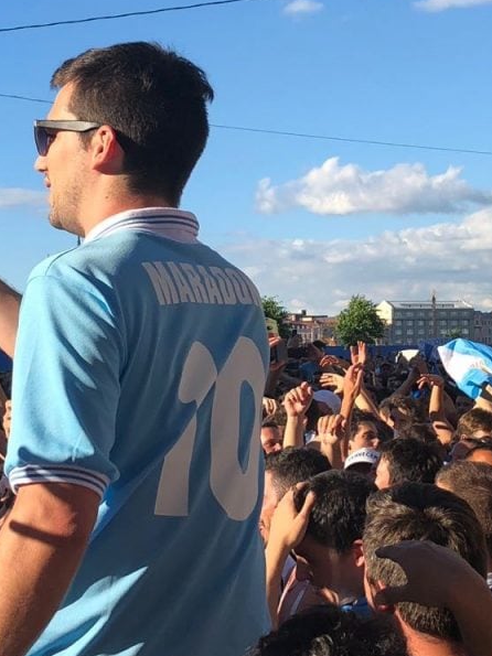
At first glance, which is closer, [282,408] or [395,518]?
[395,518]

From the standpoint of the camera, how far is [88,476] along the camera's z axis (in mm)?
1736

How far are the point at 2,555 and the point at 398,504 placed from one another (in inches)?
57.7

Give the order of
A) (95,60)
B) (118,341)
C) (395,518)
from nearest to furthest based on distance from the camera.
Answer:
1. (118,341)
2. (95,60)
3. (395,518)

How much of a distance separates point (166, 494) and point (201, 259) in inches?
19.3

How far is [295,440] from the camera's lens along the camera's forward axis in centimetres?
583

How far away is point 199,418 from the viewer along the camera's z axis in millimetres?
2001

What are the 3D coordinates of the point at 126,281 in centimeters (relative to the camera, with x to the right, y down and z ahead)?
(-21, -8, 191)

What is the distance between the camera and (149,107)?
7.03 feet

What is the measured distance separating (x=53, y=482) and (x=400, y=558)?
27.9 inches

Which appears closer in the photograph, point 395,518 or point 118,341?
point 118,341

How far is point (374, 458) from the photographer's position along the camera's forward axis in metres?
6.26

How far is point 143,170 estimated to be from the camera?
84.8 inches

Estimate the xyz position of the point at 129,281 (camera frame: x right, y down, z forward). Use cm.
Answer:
(-21, -8, 192)

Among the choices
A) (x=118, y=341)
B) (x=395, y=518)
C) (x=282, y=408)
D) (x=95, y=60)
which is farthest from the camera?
(x=282, y=408)

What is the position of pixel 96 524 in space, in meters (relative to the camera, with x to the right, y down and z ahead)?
(-0.26, 0.34, 1.89)

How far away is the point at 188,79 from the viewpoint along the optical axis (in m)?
2.20

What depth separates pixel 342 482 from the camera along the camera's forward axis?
11.9ft

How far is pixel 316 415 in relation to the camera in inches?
342

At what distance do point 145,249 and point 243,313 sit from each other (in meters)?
0.28

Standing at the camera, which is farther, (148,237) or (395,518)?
(395,518)

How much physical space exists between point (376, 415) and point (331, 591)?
220 inches

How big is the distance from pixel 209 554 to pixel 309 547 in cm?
167
